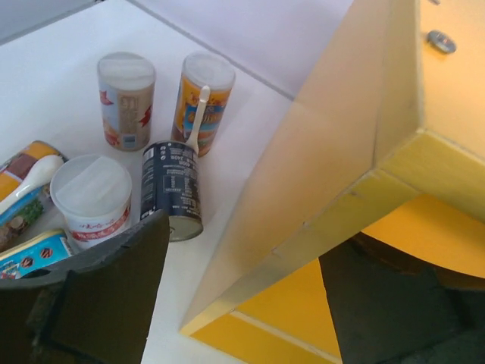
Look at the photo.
If you covered the half of the photo that does show the part of the tin seen at (49,248), which half would stay visible, left or right?
Right.
If the camera were level and pointing due south, would the tin seen at (49,248) be toward the east or west?
East.
